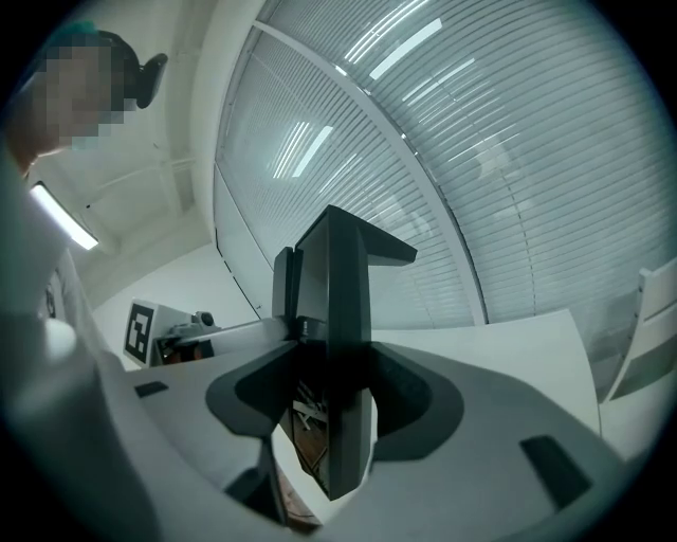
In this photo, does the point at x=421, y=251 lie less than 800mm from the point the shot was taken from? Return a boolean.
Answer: true
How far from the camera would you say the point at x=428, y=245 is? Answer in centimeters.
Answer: Roughly 41.1cm.
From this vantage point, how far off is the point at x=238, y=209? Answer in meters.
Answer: It's about 1.120m away.
